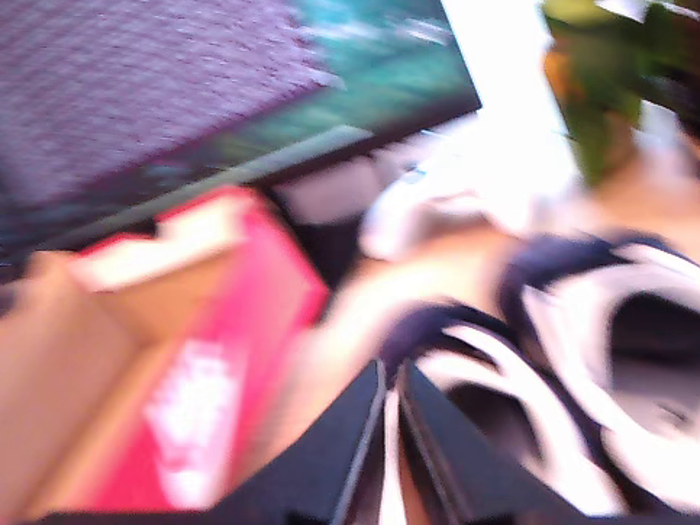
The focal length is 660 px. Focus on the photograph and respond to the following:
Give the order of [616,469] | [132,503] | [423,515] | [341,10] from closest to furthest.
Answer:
[423,515] → [616,469] → [132,503] → [341,10]

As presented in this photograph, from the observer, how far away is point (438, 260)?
0.538 metres

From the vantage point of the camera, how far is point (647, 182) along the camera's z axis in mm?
483

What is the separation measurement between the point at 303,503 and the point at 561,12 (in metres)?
0.379

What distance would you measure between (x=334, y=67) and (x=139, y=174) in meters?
0.212

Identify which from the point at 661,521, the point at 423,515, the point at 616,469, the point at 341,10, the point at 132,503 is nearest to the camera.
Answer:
the point at 661,521

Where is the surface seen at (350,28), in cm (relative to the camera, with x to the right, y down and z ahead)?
(0.0, -15.9, 44.3)

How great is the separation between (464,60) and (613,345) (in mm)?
220

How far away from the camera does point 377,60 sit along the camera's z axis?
448 mm

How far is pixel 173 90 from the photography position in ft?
1.695

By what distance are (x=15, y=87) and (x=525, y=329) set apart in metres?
0.489

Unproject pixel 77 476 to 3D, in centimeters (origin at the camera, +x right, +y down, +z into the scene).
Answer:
(-20.7, 16.3, 52.3)

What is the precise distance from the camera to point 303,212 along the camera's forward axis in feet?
2.281

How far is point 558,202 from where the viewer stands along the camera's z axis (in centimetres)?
52.2

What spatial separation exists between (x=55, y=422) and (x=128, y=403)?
2.23 inches

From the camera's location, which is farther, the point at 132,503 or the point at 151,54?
the point at 151,54

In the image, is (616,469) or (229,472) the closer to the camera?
(616,469)

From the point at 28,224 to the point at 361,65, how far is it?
384mm

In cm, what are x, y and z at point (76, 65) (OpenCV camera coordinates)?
(-21.9, -15.8, 53.5)

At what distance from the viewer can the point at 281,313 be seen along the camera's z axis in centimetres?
50.4

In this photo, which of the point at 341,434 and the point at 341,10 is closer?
the point at 341,434

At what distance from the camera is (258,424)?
1.521 ft

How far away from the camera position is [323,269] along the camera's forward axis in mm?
617
